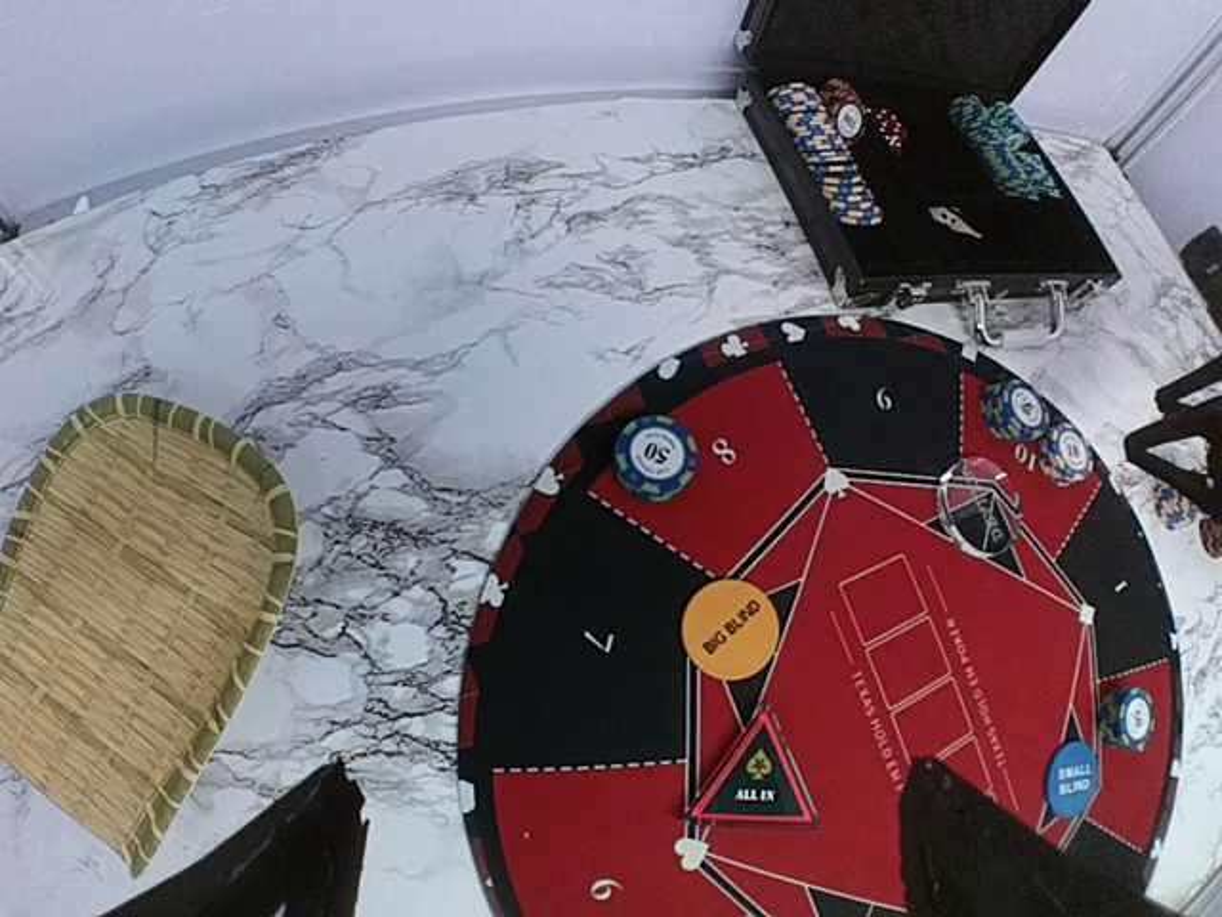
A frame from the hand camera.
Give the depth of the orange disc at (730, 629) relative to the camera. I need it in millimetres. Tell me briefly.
Around 302mm.
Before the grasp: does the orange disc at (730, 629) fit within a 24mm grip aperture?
No.
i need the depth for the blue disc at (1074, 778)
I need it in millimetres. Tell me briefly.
Somewhere near 294mm.
